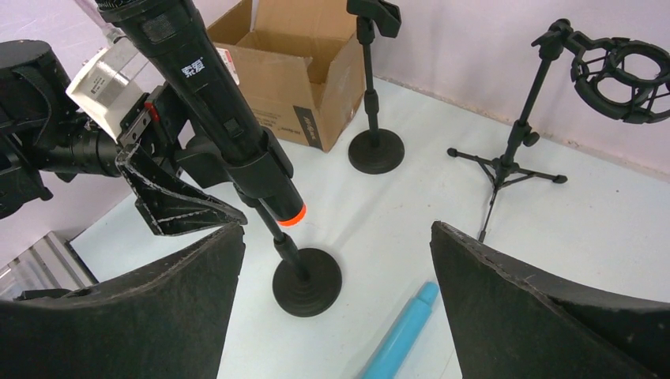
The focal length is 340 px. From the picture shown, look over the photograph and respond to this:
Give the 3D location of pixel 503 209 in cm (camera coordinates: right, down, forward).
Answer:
(27.6, 3.1, 56.4)

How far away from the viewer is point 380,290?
1.690ft

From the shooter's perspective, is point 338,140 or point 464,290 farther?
point 338,140

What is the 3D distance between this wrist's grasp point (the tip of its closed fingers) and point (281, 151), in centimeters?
13.9

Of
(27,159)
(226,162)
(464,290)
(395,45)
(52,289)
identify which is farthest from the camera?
(395,45)

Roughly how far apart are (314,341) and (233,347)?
0.12 metres

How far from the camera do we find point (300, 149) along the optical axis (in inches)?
27.99

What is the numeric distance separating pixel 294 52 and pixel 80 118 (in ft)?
1.82

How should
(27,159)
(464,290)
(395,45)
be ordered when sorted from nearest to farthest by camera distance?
(464,290)
(27,159)
(395,45)

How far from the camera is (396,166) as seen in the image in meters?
0.65

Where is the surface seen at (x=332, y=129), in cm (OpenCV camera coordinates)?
(-1.1, -12.1, 66.6)

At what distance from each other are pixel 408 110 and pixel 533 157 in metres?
0.26

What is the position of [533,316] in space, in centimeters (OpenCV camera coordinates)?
(4.2, 2.7, 7.2)

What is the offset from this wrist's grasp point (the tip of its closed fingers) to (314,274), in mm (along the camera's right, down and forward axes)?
(-35, 114, 384)

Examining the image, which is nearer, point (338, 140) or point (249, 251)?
point (249, 251)

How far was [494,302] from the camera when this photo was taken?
91 mm

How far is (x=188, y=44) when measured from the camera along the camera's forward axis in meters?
0.19

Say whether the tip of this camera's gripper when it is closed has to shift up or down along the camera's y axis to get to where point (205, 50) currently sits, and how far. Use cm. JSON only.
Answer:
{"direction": "up", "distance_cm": 10.0}

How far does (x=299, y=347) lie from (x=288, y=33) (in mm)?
637

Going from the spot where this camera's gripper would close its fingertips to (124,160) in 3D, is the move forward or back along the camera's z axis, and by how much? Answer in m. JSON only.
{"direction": "forward", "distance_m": 0.103}

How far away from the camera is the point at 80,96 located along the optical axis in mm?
249

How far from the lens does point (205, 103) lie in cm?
21.6

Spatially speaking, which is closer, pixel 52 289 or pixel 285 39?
pixel 52 289

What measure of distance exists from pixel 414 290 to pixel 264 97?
0.42m

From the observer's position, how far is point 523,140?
0.46 meters

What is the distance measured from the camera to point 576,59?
33.1 cm

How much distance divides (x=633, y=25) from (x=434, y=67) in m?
0.33
